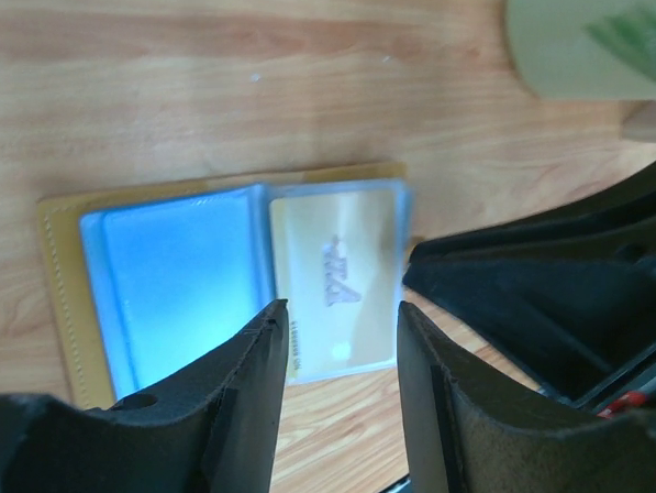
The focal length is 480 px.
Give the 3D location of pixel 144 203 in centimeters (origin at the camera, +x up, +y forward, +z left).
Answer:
(1.6, 17.7, 6.7)

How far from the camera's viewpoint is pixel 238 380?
0.085 metres

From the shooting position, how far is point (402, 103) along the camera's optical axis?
0.779 feet

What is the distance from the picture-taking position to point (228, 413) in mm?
72

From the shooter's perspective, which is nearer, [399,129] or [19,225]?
[19,225]

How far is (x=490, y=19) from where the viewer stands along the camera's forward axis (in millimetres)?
258

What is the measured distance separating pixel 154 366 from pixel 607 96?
0.266 meters

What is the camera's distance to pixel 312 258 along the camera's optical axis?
0.207m

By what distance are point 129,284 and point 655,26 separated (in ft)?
0.801

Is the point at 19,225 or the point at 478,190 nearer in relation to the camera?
the point at 19,225

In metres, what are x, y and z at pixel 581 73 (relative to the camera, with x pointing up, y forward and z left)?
(0.092, 0.246, -0.135)

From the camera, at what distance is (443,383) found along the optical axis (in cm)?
8.4

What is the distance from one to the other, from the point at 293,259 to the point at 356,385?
0.327 ft

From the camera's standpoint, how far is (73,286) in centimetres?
17.1

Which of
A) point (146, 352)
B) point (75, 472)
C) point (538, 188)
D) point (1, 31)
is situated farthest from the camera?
point (538, 188)

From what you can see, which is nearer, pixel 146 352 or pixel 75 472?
pixel 75 472

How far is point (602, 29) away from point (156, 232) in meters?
0.221

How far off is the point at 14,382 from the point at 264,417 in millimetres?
117

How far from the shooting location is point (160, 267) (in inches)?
7.03

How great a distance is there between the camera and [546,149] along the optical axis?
31.6 cm

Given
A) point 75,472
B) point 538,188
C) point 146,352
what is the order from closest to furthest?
point 75,472, point 146,352, point 538,188

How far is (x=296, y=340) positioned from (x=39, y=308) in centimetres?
10.2

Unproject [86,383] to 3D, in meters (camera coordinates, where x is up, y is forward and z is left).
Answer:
(-0.052, 0.181, 0.091)
